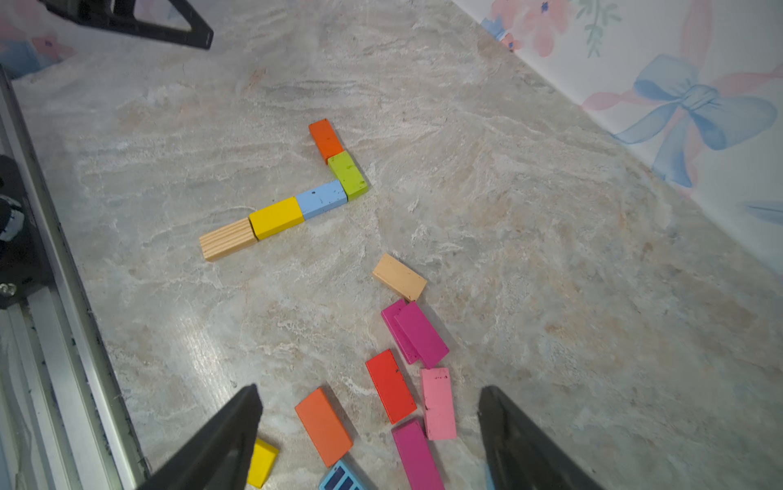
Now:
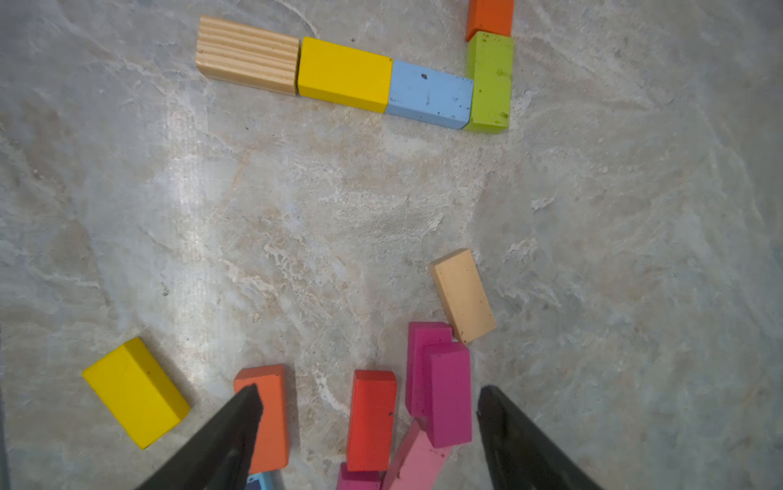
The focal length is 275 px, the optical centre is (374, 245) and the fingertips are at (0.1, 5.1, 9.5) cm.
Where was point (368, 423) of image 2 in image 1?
[390, 388]
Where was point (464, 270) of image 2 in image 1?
[388, 264]
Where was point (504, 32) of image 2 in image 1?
[340, 150]
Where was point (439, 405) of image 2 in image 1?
[416, 341]
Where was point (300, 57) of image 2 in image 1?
[251, 223]
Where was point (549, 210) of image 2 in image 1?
[420, 206]
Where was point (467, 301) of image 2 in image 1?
[399, 277]
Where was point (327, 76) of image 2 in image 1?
[268, 223]
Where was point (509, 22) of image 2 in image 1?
[341, 145]
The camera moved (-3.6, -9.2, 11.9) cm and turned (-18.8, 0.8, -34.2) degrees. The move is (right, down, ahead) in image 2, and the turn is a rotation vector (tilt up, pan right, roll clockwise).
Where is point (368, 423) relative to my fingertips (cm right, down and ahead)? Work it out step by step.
Match in image 1: (390, 388)
Lens distortion: small
Without the rotation = (390, 388) rotated by (18.8, -0.8, 34.2) degrees = (335, 277)
Parallax in y = 277 - 423 = -146 px
Pixels from centre = 277 - 245 = 32 px
Depth = (focal length * move down - pixels from centre * move ahead) / parallax = (275 * (-9.2) - 32 * 11.9) / (-146) = (-2530 - 380.8) / (-146) = -2910.8 / (-146) = 19.9 cm
Right of the camera: about -0.4 cm
Down from the camera: about 12.1 cm
Offset = (right, down, depth) - fingertips = (-0.4, 12.1, 19.9) - (0.1, 5.1, 9.5) = (-0.5, 7.0, 10.4) cm
Between the fingers? no
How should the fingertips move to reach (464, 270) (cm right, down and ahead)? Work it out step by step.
Match in image 1: (388, 264)
Lens distortion: small
Without the rotation = (388, 264) rotated by (18.8, -0.8, 34.2) degrees = (398, 181)
Parallax in y = 181 - 270 = -89 px
Pixels from centre = 181 - 245 = -64 px
Depth = (focal length * move down - pixels from centre * move ahead) / parallax = (275 * (-9.2) - (-64) * 11.9) / (-89) = (-2530 - (-761.6)) / (-89) = -1768.4 / (-89) = 19.9 cm
Right of the camera = (x - centre x) * depth / focal length = (464 - 374) * 19.9 / 275 = 6.5 cm
Down from the camera = (y - centre y) * depth / focal length = (270 - 245) * 19.9 / 275 = 1.8 cm
Offset = (right, down, depth) - fingertips = (6.5, 1.8, 19.9) - (0.1, 5.1, 9.5) = (6.4, -3.3, 10.4) cm
Between the fingers? no
